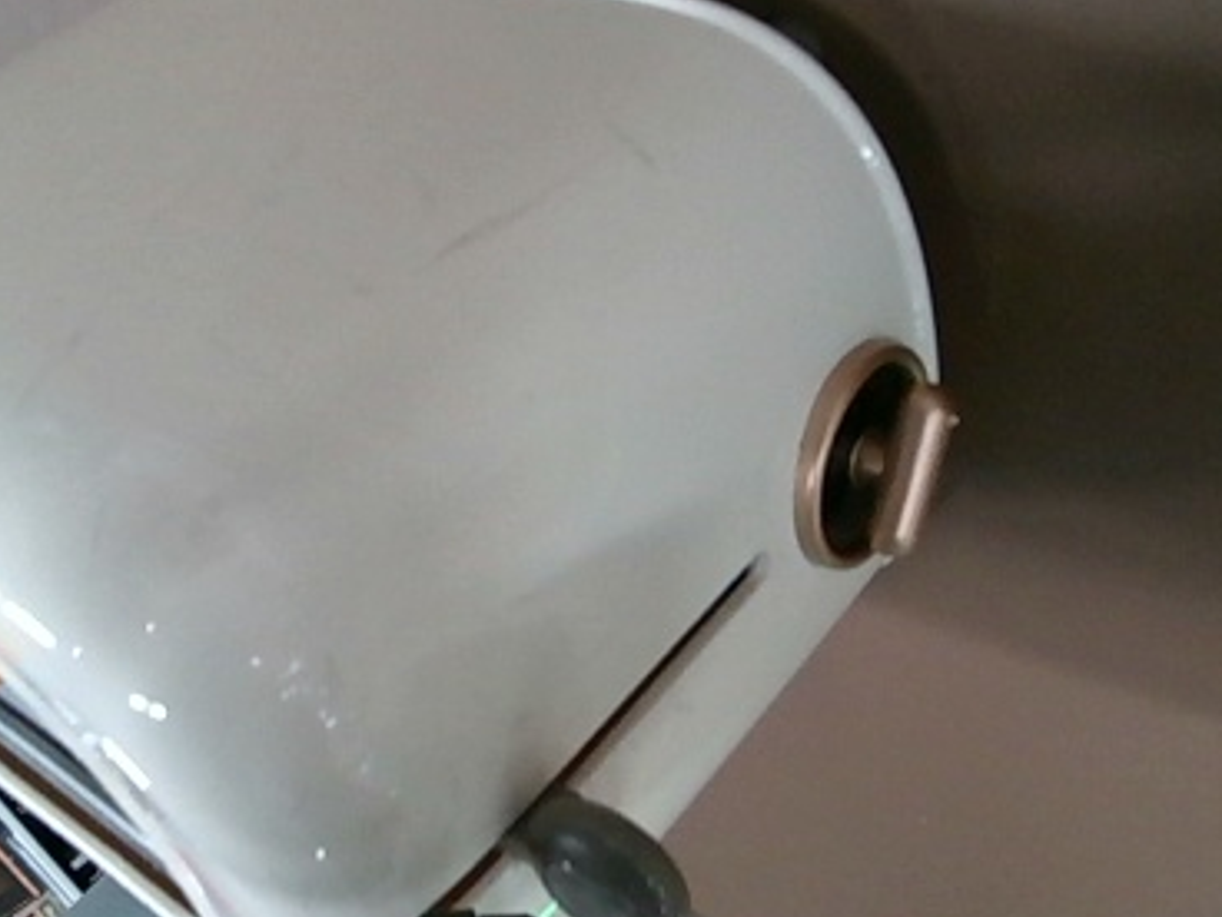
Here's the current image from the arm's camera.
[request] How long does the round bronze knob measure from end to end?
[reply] About 3.8 cm.
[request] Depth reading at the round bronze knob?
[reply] About 21.1 cm.
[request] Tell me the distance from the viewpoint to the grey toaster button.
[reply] About 16.2 cm.
